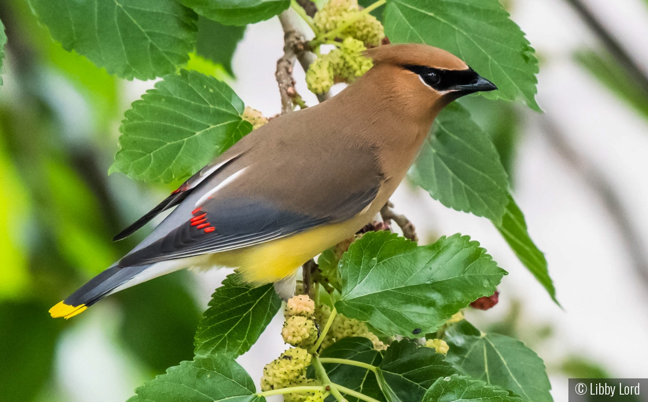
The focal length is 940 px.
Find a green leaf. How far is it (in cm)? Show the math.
Pixel: (413, 281)
Opposite edges: (342, 288), (505, 272)
Size in pixels = sqrt((505 - 342)^2 + (288 - 272)^2) = 164 px
Real size: about 4.5 cm
Distance = focal length * real size / size in pixels = 940 * 4.5 / 164 = 25.8 cm
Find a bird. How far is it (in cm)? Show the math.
Pixel: (295, 179)
Opposite edges: (52, 316), (470, 69)
Size in pixels = sqrt((470 - 52)^2 + (316 - 69)^2) = 486 px
Real size: about 15.2 cm
Distance = focal length * real size / size in pixels = 940 * 15.2 / 486 = 29.4 cm
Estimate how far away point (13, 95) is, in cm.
38.6
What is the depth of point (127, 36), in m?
0.29
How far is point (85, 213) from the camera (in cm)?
39.1
